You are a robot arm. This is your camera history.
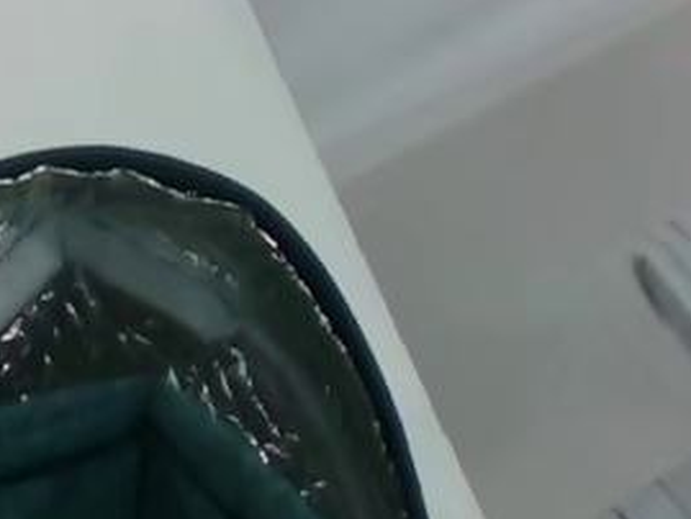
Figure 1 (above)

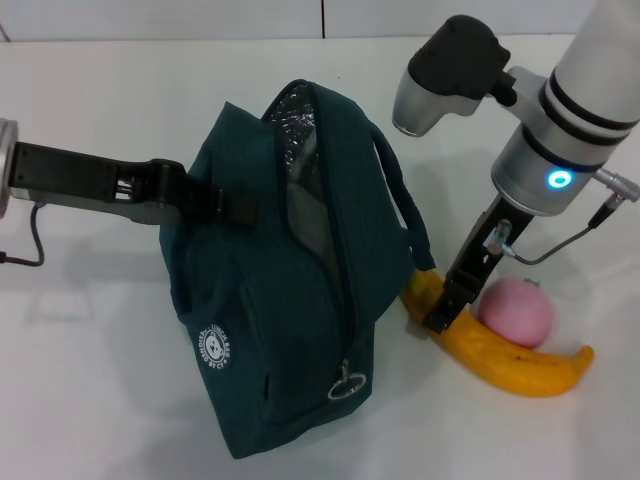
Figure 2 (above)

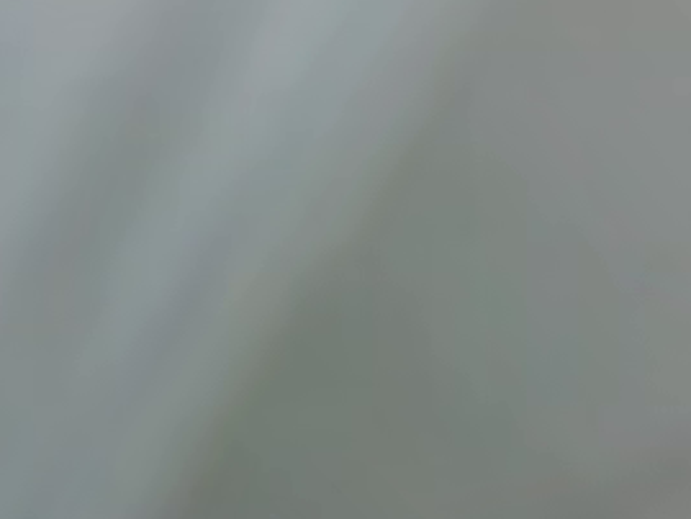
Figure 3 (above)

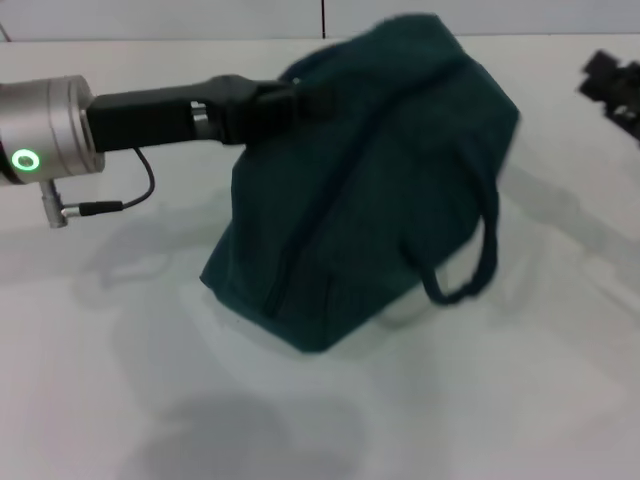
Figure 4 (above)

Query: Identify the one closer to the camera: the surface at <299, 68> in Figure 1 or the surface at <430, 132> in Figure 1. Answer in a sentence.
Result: Pretty sure it's the surface at <299, 68> in Figure 1.
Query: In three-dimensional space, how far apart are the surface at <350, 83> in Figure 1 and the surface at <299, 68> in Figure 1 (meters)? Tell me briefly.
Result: About 0.11 meters apart.
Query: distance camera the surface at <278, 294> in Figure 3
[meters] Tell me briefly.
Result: Approximately 1.43 meters.
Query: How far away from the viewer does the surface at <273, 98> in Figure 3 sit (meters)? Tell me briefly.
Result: Around 1.08 meters.
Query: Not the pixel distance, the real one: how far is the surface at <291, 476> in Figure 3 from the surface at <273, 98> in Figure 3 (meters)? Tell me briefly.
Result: ~0.61 meters
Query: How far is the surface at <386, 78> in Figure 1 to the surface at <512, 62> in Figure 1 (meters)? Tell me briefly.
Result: Best guess: 0.19 meters.
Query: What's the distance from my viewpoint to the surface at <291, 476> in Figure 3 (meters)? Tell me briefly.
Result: Approximately 1.59 meters.
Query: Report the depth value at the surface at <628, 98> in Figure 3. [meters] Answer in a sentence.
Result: I'd estimate 1.63 meters.
